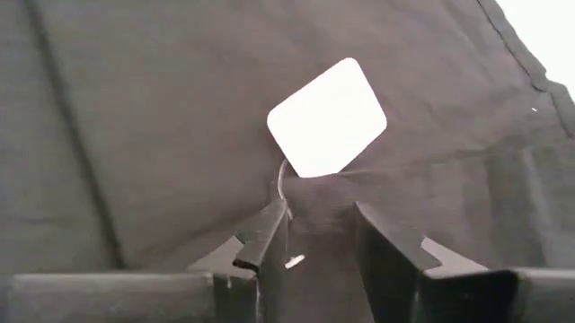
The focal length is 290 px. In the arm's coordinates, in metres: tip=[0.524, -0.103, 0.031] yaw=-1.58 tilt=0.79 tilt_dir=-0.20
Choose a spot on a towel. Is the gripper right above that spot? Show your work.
Towel: pixel (316, 194)
Where the gripper would land: (307, 221)
Error right in the image ≈ 0.005 m
Error up in the image ≈ 0.012 m
Image right, in the arm's axes = (cos(yaw), sin(yaw)) = (cos(-1.58), sin(-1.58)) = (-0.009, -1.000)
Image up, in the arm's axes = (-sin(yaw), cos(yaw)) = (1.000, -0.009)
Move = error right * image right + error up * image up = 0.005 * (-0.009, -1.000) + 0.012 * (1.000, -0.009) = (0.012, -0.005) m
Goal = tip + move = (0.524, -0.103) + (0.012, -0.005) = (0.536, -0.108) m
Distance to move = sqrt(0.012^2 + (-0.005)^2) = 0.013 m
Lined up (within 0.02 m)? 0.013 < 0.02, so yes
